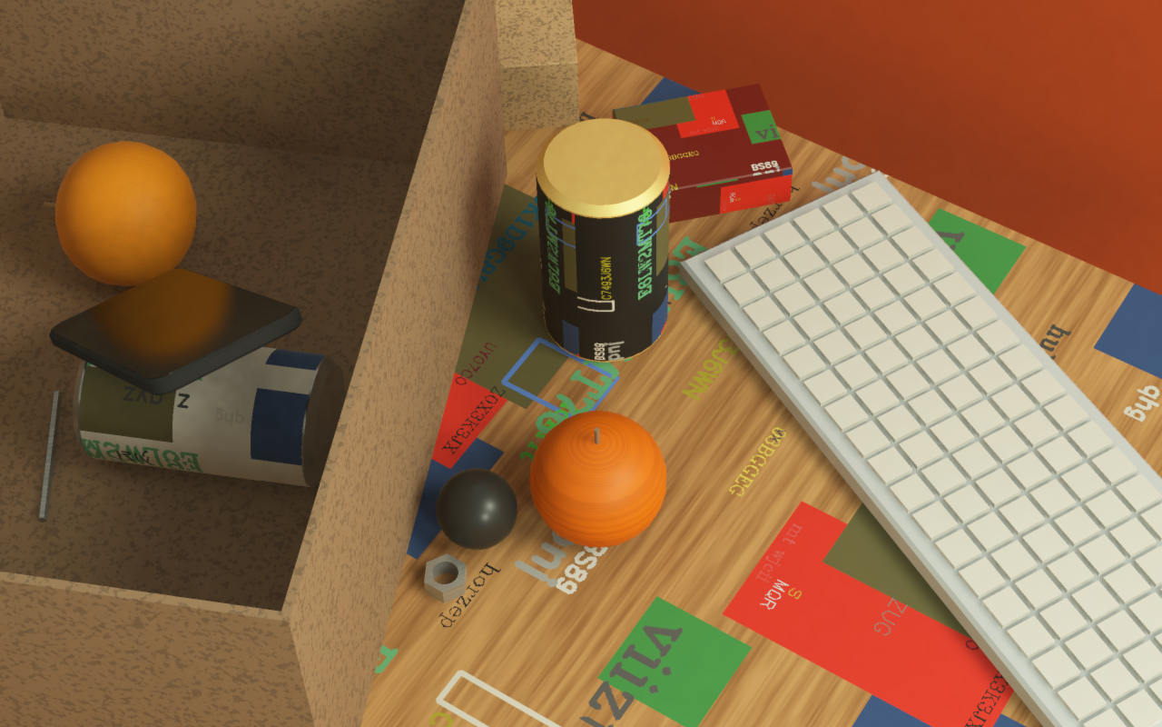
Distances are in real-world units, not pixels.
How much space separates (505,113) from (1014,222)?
0.52m

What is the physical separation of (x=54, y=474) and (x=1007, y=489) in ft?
1.57

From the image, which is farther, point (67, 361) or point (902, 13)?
point (902, 13)

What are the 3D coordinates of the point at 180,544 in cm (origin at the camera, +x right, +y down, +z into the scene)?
(-19.8, 9.0, 106.7)

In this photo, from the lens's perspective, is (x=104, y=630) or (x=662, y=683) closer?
(x=104, y=630)

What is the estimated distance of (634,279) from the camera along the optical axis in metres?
1.08

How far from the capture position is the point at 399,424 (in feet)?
3.31

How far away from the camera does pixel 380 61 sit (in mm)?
1160

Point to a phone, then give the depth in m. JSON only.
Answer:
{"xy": [174, 330], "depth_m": 1.004}

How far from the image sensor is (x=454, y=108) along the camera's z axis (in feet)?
3.43

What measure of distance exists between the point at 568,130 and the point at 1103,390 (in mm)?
309

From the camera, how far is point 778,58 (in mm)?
1613

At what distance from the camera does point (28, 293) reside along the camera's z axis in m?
1.17

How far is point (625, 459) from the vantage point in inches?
40.35

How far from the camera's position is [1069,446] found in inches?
42.32

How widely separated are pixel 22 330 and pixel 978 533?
51.3cm

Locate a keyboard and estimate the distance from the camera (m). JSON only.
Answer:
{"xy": [959, 443], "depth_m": 1.077}

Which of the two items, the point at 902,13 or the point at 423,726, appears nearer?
the point at 423,726

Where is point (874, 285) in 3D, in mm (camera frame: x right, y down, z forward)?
(155, -41, 1141)
